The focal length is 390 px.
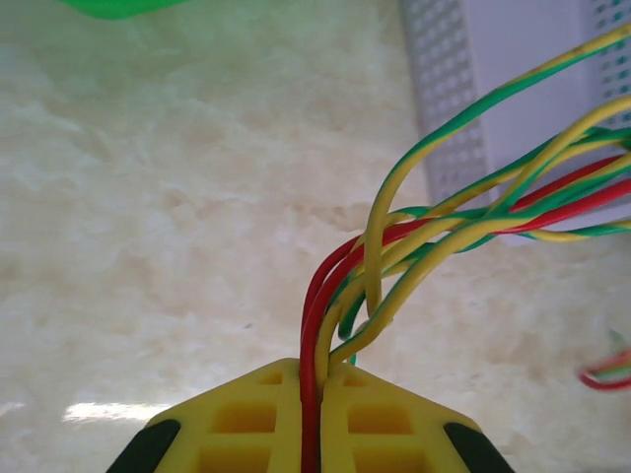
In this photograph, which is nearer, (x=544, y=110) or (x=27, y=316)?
(x=27, y=316)

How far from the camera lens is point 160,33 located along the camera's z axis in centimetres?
27.5

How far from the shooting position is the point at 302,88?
1.033 ft

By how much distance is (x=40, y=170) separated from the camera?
251 millimetres

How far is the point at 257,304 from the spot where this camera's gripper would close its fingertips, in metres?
0.216

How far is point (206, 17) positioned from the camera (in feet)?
0.941

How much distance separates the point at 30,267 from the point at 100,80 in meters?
0.134

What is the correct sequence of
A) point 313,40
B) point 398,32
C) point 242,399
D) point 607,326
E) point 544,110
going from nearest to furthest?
point 242,399 < point 313,40 < point 398,32 < point 544,110 < point 607,326

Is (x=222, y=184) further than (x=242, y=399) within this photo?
Yes

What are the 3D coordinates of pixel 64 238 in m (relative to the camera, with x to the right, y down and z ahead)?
(-0.163, -0.001, 0.257)

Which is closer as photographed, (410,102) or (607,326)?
(410,102)

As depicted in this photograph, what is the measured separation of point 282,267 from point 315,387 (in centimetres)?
23.7

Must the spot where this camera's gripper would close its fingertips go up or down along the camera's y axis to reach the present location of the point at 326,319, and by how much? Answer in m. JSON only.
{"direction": "up", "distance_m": 0.017}

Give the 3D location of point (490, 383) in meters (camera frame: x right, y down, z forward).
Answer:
(0.186, 0.148, 0.394)

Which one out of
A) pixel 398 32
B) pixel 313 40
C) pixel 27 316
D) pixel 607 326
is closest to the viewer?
pixel 27 316

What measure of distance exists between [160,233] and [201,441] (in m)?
0.240

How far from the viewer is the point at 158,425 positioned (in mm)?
63

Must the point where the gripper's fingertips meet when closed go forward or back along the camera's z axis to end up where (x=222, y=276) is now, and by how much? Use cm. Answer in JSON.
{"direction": "forward", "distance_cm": 20.1}

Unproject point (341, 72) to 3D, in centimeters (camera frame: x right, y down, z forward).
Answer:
(2.8, -14.2, 32.7)

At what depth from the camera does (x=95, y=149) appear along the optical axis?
0.263 metres

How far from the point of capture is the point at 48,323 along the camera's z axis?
25.5 centimetres

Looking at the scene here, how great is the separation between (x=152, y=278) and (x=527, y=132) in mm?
390

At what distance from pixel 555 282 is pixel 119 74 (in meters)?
0.464

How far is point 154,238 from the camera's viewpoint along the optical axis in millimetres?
277

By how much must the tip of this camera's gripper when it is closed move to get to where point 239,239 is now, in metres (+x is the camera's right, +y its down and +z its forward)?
(-0.055, -0.034, 0.206)

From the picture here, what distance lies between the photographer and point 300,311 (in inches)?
12.53

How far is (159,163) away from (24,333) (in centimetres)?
14.3
